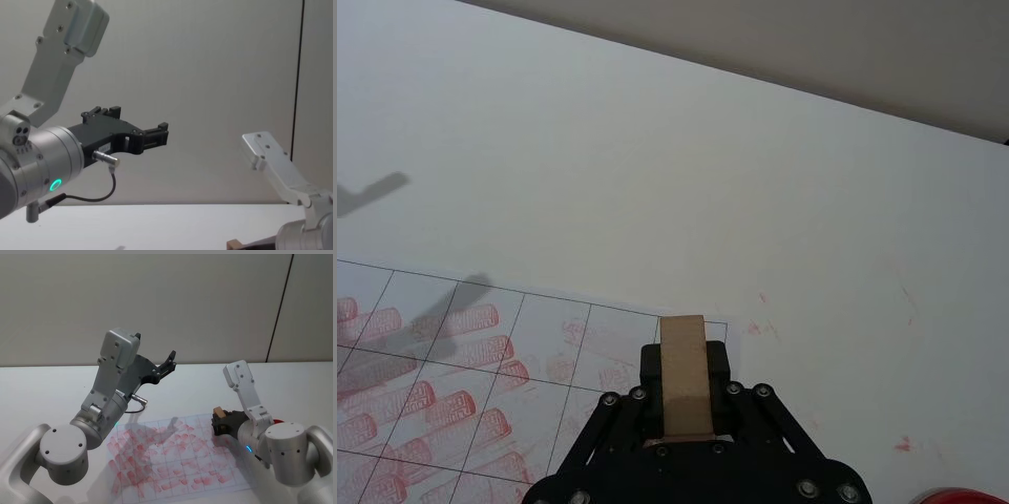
(1) which is deeper the surface at 883,181 or the surface at 564,427
Return JSON.
Solution: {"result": "surface at 883,181"}
(2) What's the range from the camera to the surface at 848,391 in cm? A rough figure will do. Return JSON.
Solution: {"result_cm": 19}
(3) Guess how far the surface at 817,476 is from the lens. Report lengths in cm. A rough figure will do. Return JSON.
Solution: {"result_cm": 10}
(4) In three-dimensional space, how far apart are the surface at 883,181 and the surface at 564,427 in cm? A rough figure will do. Return JSON.
Solution: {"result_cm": 20}
(5) What distance is the surface at 959,47 from the camera at in cm? A rough figure will do. Return JSON.
Solution: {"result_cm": 24}
(6) Please give distance of the surface at 959,47 from the surface at 682,305. Report lengths in cm. A rough figure will do. Return JSON.
Solution: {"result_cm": 22}
